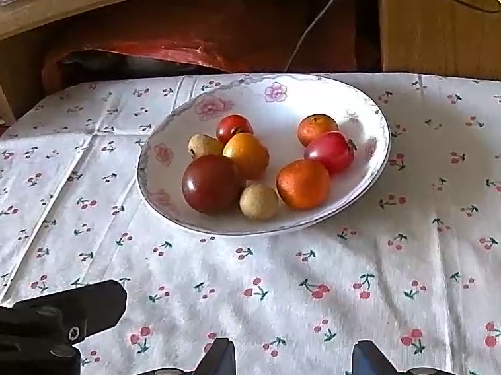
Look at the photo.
Is the width of the white plate at x=273, y=102 above 0.4m? Answer in JSON.
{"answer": false}
From the camera's point of view, is the white plate at x=273, y=102 or the cherry-print cloth at x=494, y=257 farther away? Answer in JSON.
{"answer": "white plate"}
